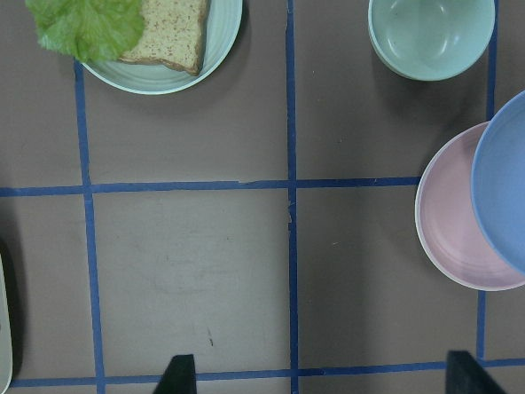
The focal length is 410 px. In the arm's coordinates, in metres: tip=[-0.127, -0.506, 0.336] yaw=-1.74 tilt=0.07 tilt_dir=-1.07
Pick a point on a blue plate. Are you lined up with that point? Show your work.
Blue plate: pixel (519, 172)
Going straight down, the gripper lands at: (282, 243)
Error right in the picture ~ 0.261 m
Error up in the picture ~ 0.079 m
Picture right, in the arm's axes = (cos(yaw), sin(yaw)) = (cos(-1.74), sin(-1.74)) = (-0.168, -0.986)
Picture up, in the arm's axes = (-sin(yaw), cos(yaw)) = (0.986, -0.168)
Move = error right * picture right + error up * picture up = 0.261 * (-0.168, -0.986) + 0.079 * (0.986, -0.168) = (0.034, -0.271) m
Goal = tip + move = (-0.127, -0.506) + (0.034, -0.271) = (-0.093, -0.777) m
Length of the move = sqrt(0.034**2 + (-0.271)**2) = 0.273 m
Lined up (within 0.02 m)? 0.273 >= 0.02, so no
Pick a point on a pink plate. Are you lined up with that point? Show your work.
Pink plate: pixel (452, 240)
Going straight down, the gripper lands at: (282, 243)
Error right in the picture ~ 0.209 m
Error up in the picture ~ -0.001 m
Picture right, in the arm's axes = (cos(yaw), sin(yaw)) = (cos(-1.74), sin(-1.74)) = (-0.168, -0.986)
Picture up, in the arm's axes = (-sin(yaw), cos(yaw)) = (0.986, -0.168)
Move = error right * picture right + error up * picture up = 0.209 * (-0.168, -0.986) + (-0.001) * (0.986, -0.168) = (-0.036, -0.206) m
Goal = tip + move = (-0.127, -0.506) + (-0.036, -0.206) = (-0.163, -0.712) m
Length of the move = sqrt((-0.036)**2 + (-0.206)**2) = 0.209 m
Lined up (within 0.02 m)? 0.209 >= 0.02, so no
